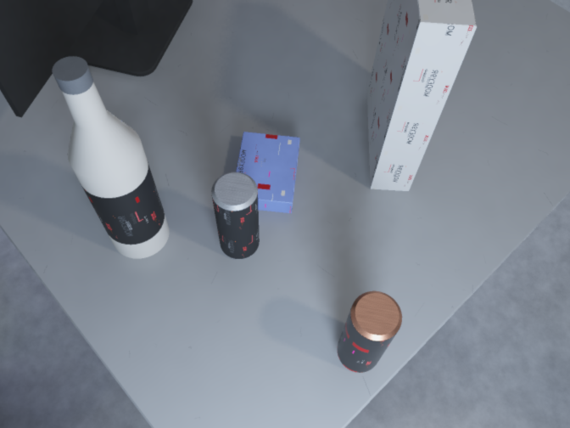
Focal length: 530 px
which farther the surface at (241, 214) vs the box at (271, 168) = box at (271, 168)
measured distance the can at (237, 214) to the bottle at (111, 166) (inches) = 5.7
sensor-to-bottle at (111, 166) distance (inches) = 21.4
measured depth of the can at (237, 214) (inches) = 23.9
